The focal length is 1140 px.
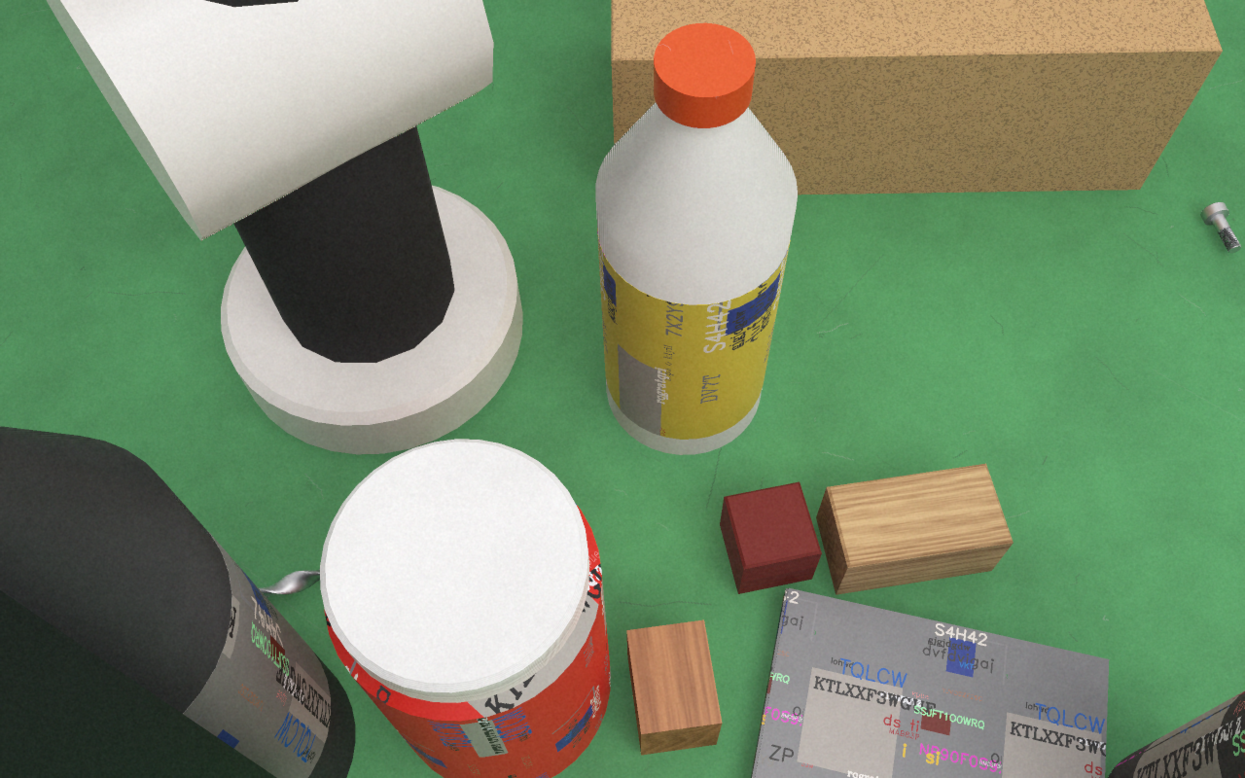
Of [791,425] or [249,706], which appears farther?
[791,425]

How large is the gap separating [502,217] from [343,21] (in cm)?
22.9

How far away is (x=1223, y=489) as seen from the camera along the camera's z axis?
0.477 m

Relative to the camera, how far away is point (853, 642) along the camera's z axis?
1.431 ft

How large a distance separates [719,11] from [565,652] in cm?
29.5

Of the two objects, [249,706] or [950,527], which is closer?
[249,706]

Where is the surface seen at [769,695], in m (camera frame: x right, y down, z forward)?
(0.055, 0.115, 0.427)

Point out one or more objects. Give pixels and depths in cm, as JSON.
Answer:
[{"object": "bottle", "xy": [693, 248], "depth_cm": 36.5}, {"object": "bolt", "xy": [1221, 225], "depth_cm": 53.4}]

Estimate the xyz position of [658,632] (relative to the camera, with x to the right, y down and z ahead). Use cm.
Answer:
(1.3, 8.9, 41.5)

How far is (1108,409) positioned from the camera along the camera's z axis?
0.496 m

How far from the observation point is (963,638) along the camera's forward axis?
43.6cm

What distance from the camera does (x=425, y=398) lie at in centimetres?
46.5

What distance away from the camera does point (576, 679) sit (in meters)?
0.343

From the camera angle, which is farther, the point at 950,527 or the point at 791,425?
the point at 791,425

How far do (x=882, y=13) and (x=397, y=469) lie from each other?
0.299m

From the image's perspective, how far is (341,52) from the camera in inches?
12.91

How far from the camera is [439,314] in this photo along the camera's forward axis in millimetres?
476

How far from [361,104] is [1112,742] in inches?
13.87
